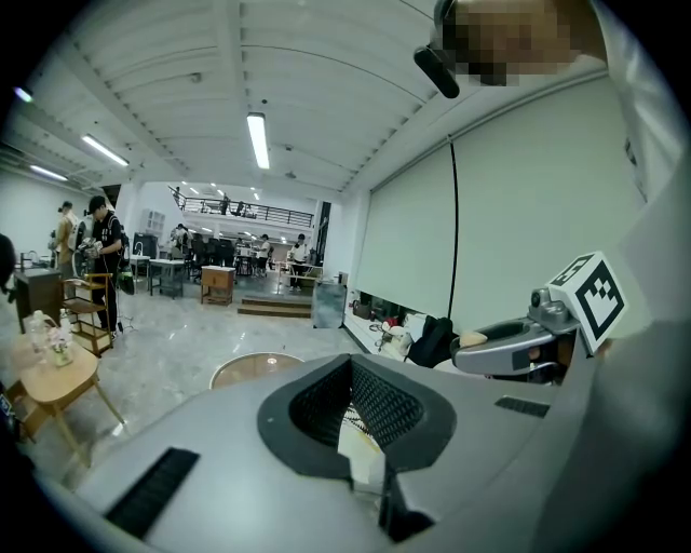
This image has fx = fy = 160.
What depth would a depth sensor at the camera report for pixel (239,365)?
Approximately 0.82 metres.

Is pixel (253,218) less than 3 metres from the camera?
No.

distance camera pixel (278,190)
Approximately 3.19 metres.

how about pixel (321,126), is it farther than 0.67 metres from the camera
Yes.

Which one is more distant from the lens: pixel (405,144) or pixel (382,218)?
Pixel (382,218).

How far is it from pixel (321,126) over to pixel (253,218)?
Approximately 4.06 metres.

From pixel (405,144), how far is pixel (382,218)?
Approximately 1.06 metres.

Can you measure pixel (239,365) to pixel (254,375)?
Approximately 0.11 metres.

